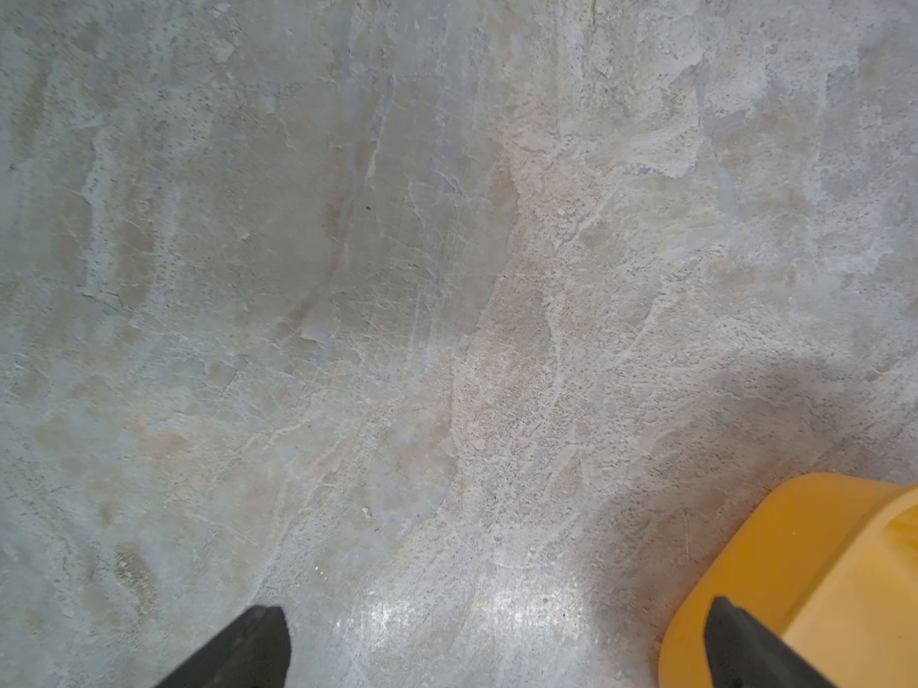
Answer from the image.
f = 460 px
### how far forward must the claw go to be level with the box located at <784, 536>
7.8 centimetres or so.

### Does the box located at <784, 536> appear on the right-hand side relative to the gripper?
Yep.

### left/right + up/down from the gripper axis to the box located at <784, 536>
The gripper should go 11.9 centimetres to the right and 6.1 centimetres down.

